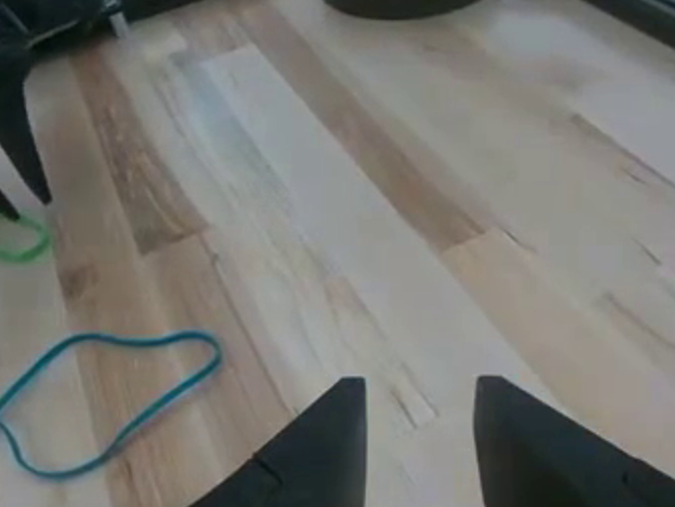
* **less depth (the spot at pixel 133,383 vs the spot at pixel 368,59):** the spot at pixel 133,383
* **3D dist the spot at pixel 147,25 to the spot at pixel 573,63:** 341 millimetres
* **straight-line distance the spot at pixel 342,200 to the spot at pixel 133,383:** 146 millimetres
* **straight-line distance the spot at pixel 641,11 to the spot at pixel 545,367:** 298 millimetres
